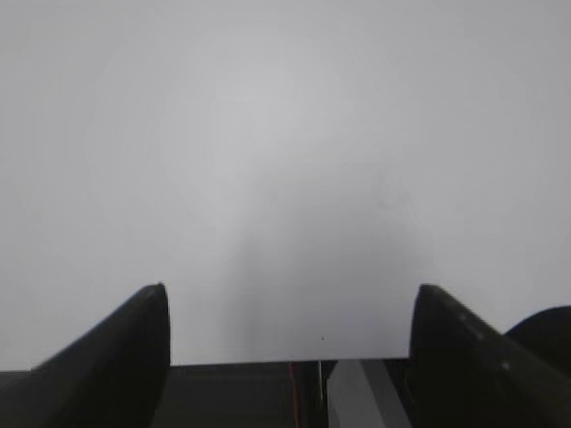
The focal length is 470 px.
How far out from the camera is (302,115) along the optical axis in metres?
0.268

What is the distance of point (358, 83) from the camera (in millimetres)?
268

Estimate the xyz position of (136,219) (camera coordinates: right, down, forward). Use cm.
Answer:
(-8.5, 0.3, 27.2)

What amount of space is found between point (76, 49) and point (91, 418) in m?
0.245

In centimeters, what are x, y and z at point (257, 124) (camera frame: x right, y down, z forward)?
(-1.6, -5.1, 26.9)

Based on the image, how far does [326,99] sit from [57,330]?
203 millimetres

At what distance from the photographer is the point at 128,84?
268 millimetres

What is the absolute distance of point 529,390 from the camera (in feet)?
0.247

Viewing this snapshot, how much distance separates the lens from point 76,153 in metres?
0.271

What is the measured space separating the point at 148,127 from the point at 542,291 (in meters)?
0.245

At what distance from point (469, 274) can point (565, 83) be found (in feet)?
0.399

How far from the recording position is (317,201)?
27.0 centimetres

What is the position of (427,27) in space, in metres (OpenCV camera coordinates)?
(0.080, -0.106, 0.267)

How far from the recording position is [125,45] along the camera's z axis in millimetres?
267

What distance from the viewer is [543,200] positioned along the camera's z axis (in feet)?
0.898

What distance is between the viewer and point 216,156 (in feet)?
0.884

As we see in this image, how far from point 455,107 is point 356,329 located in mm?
139

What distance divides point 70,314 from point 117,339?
0.209 metres
